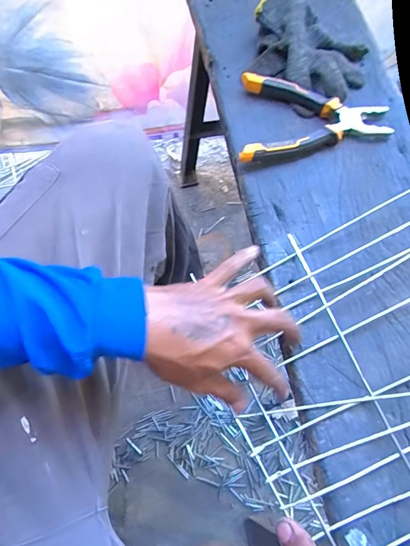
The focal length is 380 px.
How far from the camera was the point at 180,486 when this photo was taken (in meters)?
0.693

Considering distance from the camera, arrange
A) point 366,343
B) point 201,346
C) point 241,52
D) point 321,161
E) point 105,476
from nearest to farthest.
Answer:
point 201,346
point 105,476
point 366,343
point 321,161
point 241,52

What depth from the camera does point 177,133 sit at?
3.100ft

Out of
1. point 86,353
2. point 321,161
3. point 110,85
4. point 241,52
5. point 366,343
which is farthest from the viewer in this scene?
point 110,85

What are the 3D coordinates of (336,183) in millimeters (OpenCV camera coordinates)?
(158, -108, 459)

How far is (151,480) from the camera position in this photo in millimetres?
698

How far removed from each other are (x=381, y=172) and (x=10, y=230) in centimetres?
42.2

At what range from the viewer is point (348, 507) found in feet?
1.086

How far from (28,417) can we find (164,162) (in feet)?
2.502

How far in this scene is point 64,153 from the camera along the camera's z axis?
0.343m

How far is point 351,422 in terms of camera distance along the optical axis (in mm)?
359

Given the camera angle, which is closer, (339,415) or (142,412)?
(339,415)

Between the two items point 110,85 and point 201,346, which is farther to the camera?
point 110,85

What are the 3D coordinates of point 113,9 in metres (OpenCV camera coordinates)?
(-0.195, -0.566, 0.819)

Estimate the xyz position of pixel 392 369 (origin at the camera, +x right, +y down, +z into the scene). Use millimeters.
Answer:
(185, 95, 378)

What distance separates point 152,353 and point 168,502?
54.6 cm

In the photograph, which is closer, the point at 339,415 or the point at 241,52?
the point at 339,415

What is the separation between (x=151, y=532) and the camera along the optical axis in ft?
2.187

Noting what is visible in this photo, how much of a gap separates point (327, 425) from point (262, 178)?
10.97 inches

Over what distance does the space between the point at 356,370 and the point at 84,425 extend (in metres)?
0.261

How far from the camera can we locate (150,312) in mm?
272

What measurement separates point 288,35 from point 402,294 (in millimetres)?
346

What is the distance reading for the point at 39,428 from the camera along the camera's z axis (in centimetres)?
32.4
